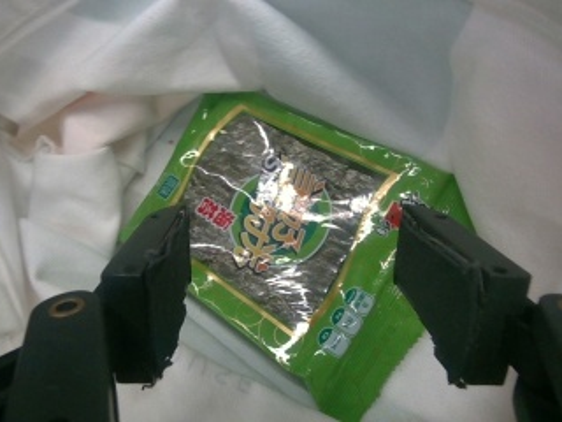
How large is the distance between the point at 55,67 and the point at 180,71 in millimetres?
64

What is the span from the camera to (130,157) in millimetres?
214

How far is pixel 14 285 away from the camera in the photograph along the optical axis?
152mm

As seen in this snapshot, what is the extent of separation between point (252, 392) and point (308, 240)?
0.068m

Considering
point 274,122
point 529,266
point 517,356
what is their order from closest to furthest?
point 517,356, point 529,266, point 274,122

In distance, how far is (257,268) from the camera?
175 millimetres

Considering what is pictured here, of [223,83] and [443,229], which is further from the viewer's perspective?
[223,83]

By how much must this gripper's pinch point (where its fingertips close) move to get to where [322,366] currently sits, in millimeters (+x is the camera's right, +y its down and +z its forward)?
(13, 55, 40)

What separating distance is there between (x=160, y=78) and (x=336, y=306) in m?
0.136

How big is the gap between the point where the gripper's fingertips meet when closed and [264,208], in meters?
0.074

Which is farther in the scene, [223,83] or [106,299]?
[223,83]

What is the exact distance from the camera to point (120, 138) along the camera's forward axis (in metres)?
0.198

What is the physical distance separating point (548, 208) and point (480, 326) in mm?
92

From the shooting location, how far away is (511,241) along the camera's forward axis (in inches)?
6.10

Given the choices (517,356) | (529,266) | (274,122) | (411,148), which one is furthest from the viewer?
(274,122)

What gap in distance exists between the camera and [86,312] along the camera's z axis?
6.4cm

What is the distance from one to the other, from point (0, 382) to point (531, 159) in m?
0.160

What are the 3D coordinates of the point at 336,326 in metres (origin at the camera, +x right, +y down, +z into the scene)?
(0.022, 0.047, 0.156)

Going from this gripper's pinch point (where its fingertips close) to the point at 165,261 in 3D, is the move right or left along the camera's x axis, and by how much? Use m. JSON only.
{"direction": "left", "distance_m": 0.026}

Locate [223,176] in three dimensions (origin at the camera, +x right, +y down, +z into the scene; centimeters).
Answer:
(-2.9, -1.8, 19.5)

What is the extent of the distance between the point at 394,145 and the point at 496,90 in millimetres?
50

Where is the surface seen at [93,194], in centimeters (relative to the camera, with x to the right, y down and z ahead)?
(-9.5, -0.8, 18.9)

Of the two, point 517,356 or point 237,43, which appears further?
point 237,43

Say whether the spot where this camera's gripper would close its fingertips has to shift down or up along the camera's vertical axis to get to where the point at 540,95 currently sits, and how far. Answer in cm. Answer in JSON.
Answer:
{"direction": "up", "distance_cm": 4.2}

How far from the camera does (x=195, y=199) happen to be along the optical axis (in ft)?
0.632

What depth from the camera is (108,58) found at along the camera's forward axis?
176 millimetres

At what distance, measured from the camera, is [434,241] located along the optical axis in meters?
0.086
